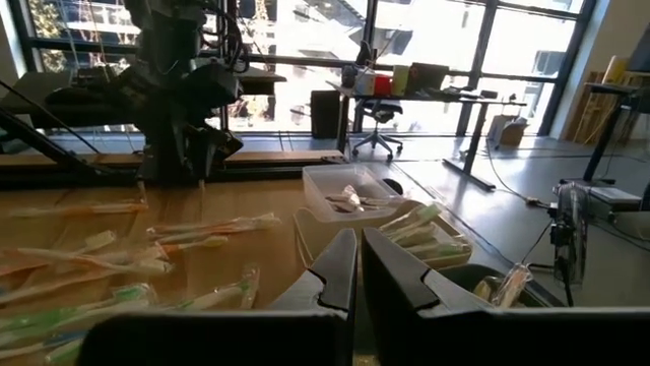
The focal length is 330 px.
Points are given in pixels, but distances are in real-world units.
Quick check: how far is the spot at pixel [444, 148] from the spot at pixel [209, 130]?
That's roughly 382 centimeters.
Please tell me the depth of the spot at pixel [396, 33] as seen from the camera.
Around 367 centimeters.
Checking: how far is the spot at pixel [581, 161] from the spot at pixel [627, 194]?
Estimated: 157 centimeters.
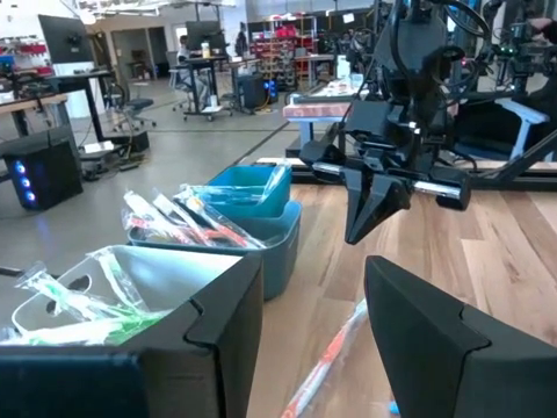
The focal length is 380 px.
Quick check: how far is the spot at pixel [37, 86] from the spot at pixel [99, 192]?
That's roughly 106 centimeters.
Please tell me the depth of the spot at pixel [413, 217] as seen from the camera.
Around 62 centimeters.
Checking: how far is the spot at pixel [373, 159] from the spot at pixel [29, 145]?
Estimated: 363 centimeters.
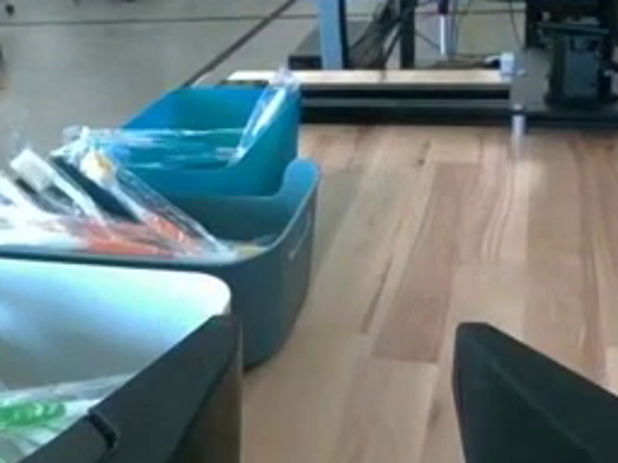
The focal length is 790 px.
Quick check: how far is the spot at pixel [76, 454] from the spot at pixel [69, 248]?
That's roughly 39 centimeters.
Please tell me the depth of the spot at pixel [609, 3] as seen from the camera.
Around 68 centimeters.
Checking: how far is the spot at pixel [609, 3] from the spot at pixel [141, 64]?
Estimated: 370 centimeters.
